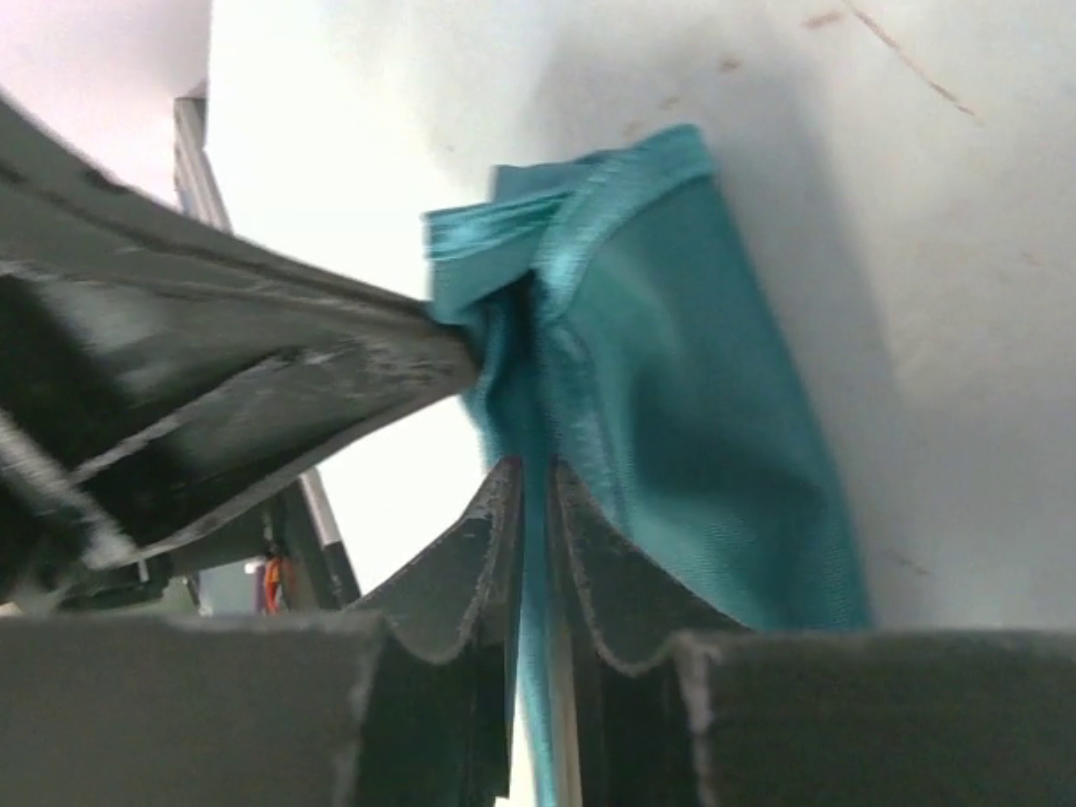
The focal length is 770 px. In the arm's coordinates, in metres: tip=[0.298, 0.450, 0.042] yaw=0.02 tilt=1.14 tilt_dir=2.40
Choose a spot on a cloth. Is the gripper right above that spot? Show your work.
Cloth: pixel (593, 285)
Spot straight below the gripper: (645, 446)
Error right in the picture ≈ 0.013 m, ignoring height (the point only appears left of the landing spot because of the viewpoint)
Error up in the picture ≈ 0.036 m
Picture right, in the arm's axes = (cos(yaw), sin(yaw)) = (cos(0.02), sin(0.02)) = (1.000, 0.020)
Picture up, in the arm's axes = (-sin(yaw), cos(yaw)) = (-0.020, 1.000)
Move = error right × picture right + error up × picture up = 0.013 × (1.000, 0.020) + 0.036 × (-0.020, 1.000) = (0.012, 0.036) m
Target = tip + move = (0.298, 0.450) + (0.012, 0.036) = (0.310, 0.486) m
Distance to move = √(0.012² + 0.036²) = 0.038 m
Lined up (within 0.02 m)? 0.038 ≥ 0.02, so no
